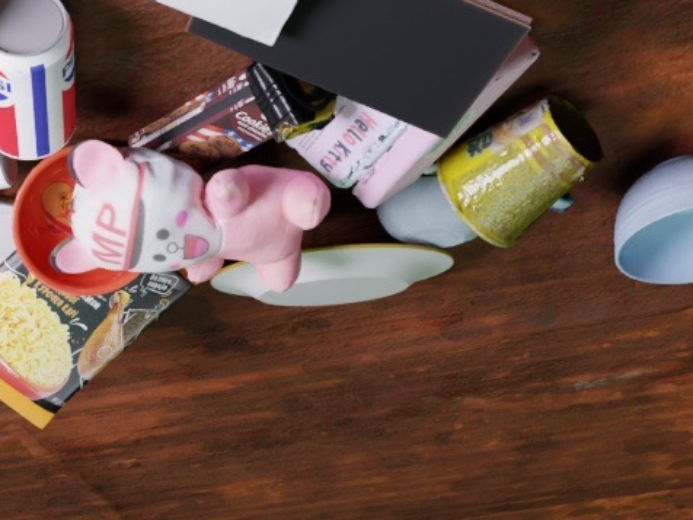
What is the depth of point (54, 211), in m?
1.101
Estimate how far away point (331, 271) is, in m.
1.248
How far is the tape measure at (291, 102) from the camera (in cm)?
101.1
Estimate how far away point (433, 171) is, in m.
1.177
